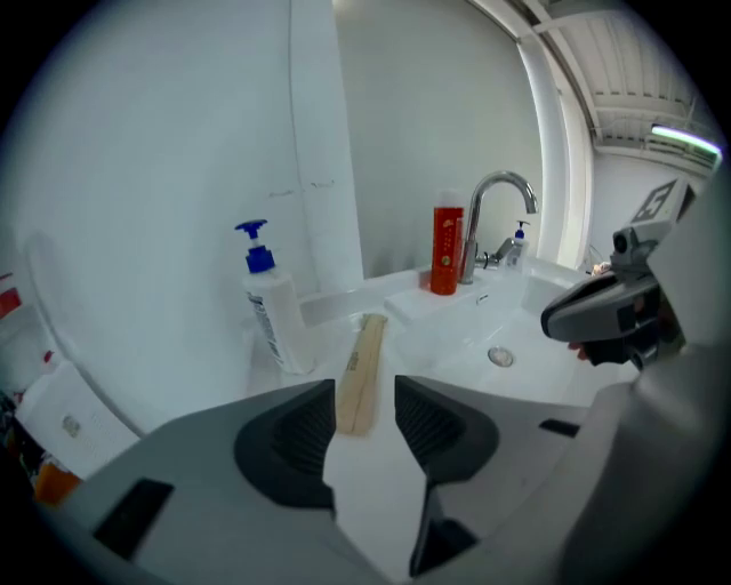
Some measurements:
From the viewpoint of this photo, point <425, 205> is 20.3 inches away.
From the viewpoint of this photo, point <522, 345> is 14.5 inches away.
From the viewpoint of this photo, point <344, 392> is 7.5 inches away.
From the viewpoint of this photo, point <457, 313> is 13.7 inches away.
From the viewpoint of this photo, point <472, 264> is 15.0 inches away.
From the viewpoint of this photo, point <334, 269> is 12.9 inches away.
